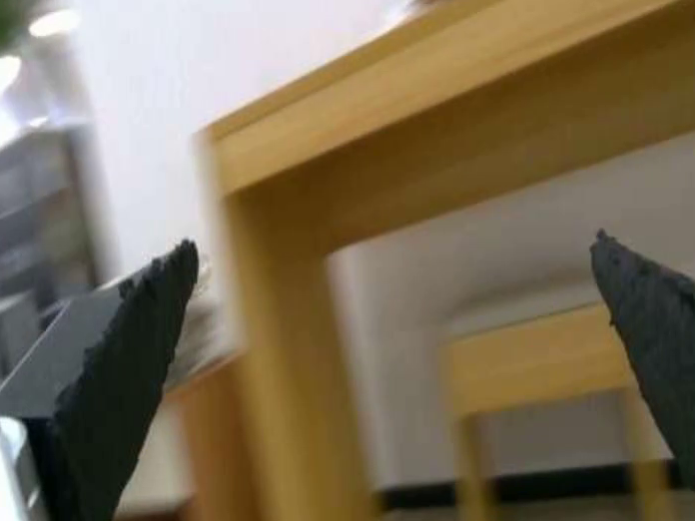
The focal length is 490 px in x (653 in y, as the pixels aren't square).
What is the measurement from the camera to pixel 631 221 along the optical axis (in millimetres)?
1055

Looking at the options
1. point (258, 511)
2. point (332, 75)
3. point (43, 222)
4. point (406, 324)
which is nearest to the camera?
point (332, 75)

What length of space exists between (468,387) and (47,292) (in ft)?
7.326

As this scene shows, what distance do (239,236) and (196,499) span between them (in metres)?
0.390

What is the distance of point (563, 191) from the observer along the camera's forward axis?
111.1 centimetres

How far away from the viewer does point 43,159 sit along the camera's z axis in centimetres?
234.1

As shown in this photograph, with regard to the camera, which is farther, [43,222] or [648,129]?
[43,222]

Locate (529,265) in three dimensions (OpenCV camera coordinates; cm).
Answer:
(43.5, 1.0, 115.1)

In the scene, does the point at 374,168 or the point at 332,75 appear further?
the point at 374,168

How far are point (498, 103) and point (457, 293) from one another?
1.215ft

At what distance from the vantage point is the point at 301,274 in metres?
1.081

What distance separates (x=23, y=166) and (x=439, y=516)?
2.321 metres

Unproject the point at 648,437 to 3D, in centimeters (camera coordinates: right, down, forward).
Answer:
(54.1, 23.9, 85.7)

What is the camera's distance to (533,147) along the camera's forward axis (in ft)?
3.375

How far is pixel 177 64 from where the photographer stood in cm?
155.3

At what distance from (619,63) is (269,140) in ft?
2.292

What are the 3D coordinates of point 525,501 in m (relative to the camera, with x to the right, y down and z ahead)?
(0.424, 0.431, 1.143)

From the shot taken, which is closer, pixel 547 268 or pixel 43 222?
pixel 547 268

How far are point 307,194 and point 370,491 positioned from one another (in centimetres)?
56.7

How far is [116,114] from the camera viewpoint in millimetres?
1686

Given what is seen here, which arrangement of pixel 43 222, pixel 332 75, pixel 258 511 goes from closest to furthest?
pixel 332 75
pixel 258 511
pixel 43 222

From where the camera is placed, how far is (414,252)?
126.7cm

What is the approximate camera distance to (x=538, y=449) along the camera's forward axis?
44.57 inches
